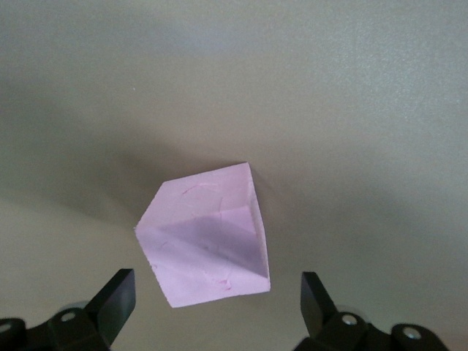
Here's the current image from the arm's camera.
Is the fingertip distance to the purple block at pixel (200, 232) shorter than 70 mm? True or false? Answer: True.
